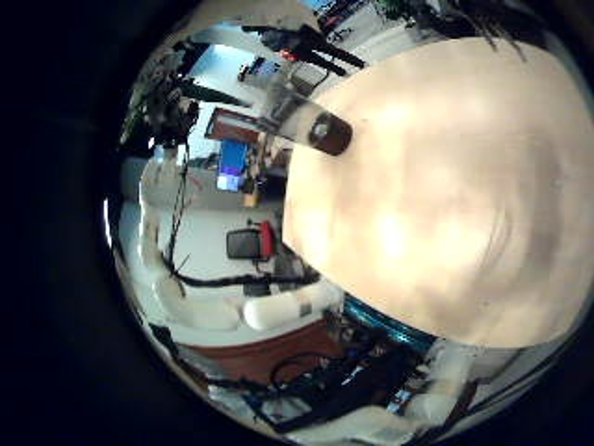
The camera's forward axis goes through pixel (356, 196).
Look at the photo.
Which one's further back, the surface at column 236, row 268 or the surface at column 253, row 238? The surface at column 253, row 238, by depth.
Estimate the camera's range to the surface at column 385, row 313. Close to 27 cm.
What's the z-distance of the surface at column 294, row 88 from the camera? Around 214 cm.
